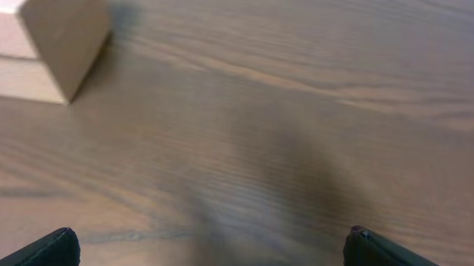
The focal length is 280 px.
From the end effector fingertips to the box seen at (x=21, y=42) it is 222 mm.
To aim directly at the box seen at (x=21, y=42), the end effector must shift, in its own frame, up.
